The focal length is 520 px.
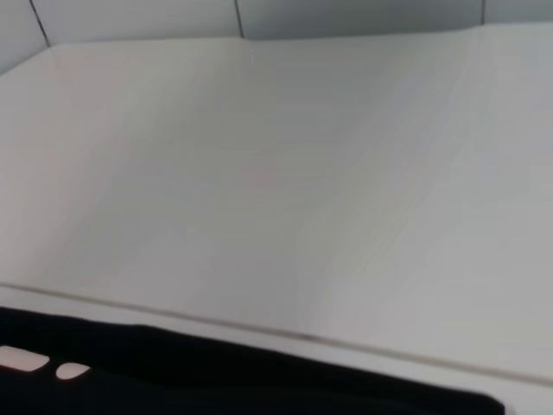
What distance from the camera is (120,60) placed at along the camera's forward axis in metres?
0.872

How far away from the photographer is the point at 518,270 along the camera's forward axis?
37.1cm

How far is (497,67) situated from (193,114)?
375 mm

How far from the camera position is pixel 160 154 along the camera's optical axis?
1.936 feet

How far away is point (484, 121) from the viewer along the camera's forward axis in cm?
54.2

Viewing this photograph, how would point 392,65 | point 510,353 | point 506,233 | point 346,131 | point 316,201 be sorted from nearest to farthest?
1. point 510,353
2. point 506,233
3. point 316,201
4. point 346,131
5. point 392,65

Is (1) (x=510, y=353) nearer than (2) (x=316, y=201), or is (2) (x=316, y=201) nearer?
(1) (x=510, y=353)

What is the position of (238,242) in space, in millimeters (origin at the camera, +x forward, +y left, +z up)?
(442, 37, -28)

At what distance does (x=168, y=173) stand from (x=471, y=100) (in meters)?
0.340

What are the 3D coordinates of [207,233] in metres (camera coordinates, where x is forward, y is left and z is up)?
(0.459, 0.065, -0.021)

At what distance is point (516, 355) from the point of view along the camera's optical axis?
316mm

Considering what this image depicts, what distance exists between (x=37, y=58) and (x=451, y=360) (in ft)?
2.980

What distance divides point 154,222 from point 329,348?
0.222 m

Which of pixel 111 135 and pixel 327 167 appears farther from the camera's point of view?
pixel 111 135

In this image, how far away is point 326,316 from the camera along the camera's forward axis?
36.2 cm

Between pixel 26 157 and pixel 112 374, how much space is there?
39.1cm

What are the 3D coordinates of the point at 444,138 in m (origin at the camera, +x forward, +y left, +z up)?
(0.526, -0.163, 0.070)

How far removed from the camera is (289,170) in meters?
0.521

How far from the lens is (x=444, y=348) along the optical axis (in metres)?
0.327

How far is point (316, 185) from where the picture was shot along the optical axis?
0.493 metres

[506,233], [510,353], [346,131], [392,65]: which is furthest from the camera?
[392,65]

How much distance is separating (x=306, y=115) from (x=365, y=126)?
0.258 feet

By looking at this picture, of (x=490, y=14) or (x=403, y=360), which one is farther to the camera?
(x=490, y=14)
